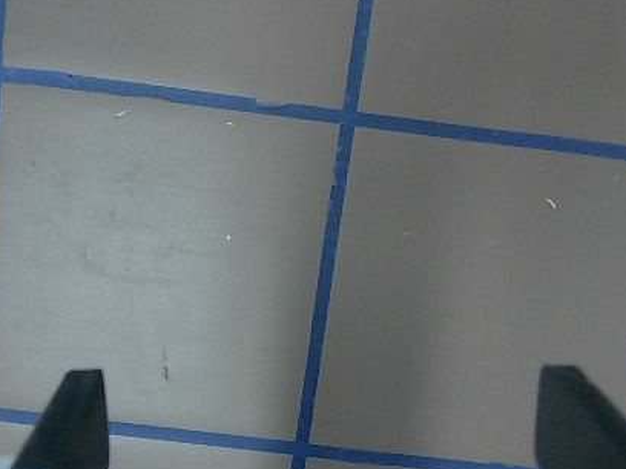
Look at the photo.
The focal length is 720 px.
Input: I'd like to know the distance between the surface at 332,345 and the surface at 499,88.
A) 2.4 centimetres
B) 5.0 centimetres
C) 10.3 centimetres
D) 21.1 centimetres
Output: D) 21.1 centimetres
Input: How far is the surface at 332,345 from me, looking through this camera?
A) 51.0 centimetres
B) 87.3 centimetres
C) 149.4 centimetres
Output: A) 51.0 centimetres
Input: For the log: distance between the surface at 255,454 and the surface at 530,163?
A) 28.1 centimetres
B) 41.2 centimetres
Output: A) 28.1 centimetres
